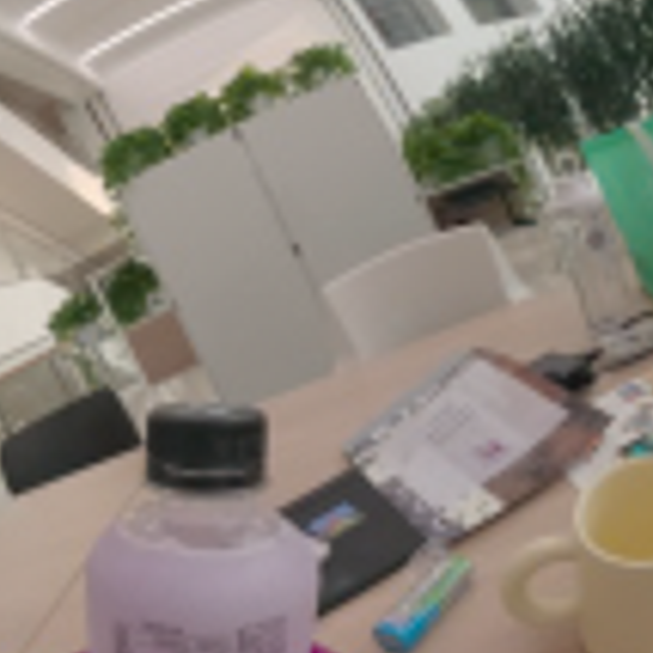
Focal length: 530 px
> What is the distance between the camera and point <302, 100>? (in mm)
Approximately 2903 millimeters.
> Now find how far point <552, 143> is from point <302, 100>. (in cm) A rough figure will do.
Approximately 254 centimeters.
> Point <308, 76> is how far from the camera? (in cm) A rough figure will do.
Approximately 302 centimeters.
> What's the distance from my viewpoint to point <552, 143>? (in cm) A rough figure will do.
Approximately 421 centimeters.
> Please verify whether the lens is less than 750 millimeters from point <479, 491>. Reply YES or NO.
YES.
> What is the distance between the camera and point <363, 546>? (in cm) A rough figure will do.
Approximately 45 centimeters.
